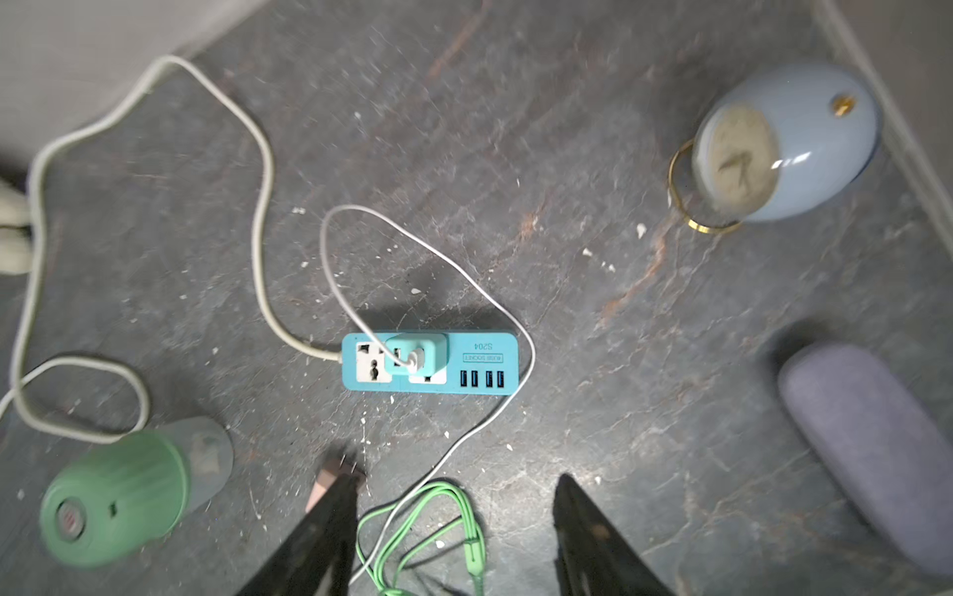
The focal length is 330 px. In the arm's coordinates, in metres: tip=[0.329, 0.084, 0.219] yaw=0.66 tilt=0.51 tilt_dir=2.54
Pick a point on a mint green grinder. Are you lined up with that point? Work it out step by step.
Mint green grinder: at (120, 497)
Going straight down, the gripper lands at: (498, 369)
Gap right in the picture ≈ -0.282 m
Gap up in the picture ≈ -0.090 m
Picture right, in the arm's axes = (cos(yaw), sin(yaw)) = (cos(0.66), sin(0.66)) = (0.790, 0.613)
Picture up, in the arm's axes = (-sin(yaw), cos(yaw)) = (-0.613, 0.790)
Move = gap right × picture right + gap up × picture up = -0.282 × (0.790, 0.613) + (-0.090) × (-0.613, 0.790) = (-0.168, -0.244) m
New position = tip + move = (0.329, 0.084) + (-0.168, -0.244) = (0.161, -0.160) m
Length of the move = √((-0.168)² + (-0.244)²) = 0.296 m
Lined up (within 0.02 m)? 0.296 ≥ 0.02, so no
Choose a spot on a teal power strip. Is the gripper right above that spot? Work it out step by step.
Teal power strip: at (481, 371)
Going straight down, the gripper lands at: (498, 369)
Gap right in the picture ≈ -0.014 m
Gap up in the picture ≈ -0.002 m
Picture right, in the arm's axes = (cos(yaw), sin(yaw)) = (cos(0.66), sin(0.66)) = (0.790, 0.613)
Picture up, in the arm's axes = (-sin(yaw), cos(yaw)) = (-0.613, 0.790)
Move = gap right × picture right + gap up × picture up = -0.014 × (0.790, 0.613) + (-0.002) × (-0.613, 0.790) = (-0.010, -0.010) m
New position = tip + move = (0.329, 0.084) + (-0.010, -0.010) = (0.319, 0.074) m
Length of the move = √((-0.010)² + (-0.010)²) = 0.014 m
Lined up (within 0.02 m)? 0.014 < 0.02, so yes
